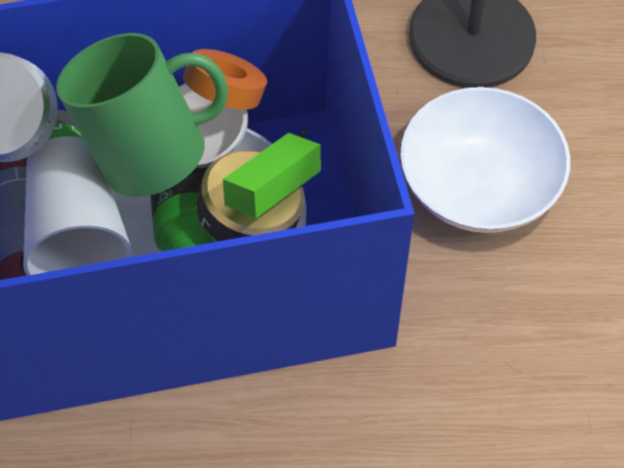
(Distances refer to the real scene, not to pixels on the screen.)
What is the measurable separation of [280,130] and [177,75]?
12.9 cm

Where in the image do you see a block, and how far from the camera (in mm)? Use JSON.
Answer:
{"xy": [271, 175], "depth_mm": 1218}

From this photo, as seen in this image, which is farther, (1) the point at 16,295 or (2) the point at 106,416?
(2) the point at 106,416

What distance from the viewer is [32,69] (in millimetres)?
1223

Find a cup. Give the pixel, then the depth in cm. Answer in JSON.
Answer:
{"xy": [67, 205], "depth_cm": 119.8}

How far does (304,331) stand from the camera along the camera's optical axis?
1280 millimetres

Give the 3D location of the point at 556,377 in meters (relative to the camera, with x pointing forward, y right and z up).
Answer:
(1.330, 0.209, -0.123)

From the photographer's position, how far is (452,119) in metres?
1.440

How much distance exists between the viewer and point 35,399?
1.281 metres

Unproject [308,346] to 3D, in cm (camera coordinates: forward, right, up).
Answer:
(130.6, -0.3, -9.5)

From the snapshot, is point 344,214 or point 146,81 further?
point 344,214

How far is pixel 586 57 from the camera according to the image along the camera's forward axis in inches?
59.32

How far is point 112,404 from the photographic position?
1.311m

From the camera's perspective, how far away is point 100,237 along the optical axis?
1.264 metres

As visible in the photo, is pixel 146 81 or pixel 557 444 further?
pixel 557 444

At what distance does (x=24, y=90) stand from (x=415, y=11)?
45.3cm

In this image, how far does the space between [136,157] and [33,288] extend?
0.450 feet

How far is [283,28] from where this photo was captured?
4.415 ft

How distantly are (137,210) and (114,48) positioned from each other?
212 mm
